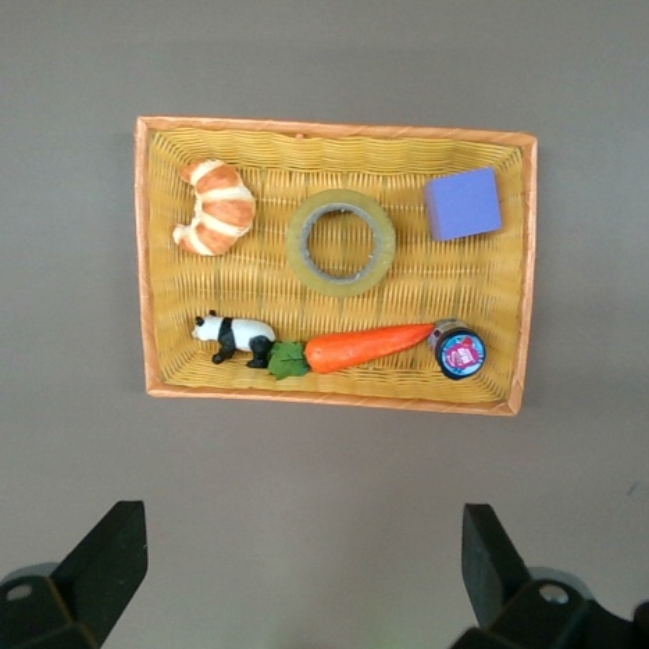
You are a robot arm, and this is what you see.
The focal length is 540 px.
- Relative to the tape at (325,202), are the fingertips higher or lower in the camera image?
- In the camera image, the fingertips appear lower than the tape at (325,202).
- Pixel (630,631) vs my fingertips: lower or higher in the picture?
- Pixel (630,631) is lower in the picture.
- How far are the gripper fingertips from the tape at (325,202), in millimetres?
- Around 428 millimetres to the tape at (325,202).
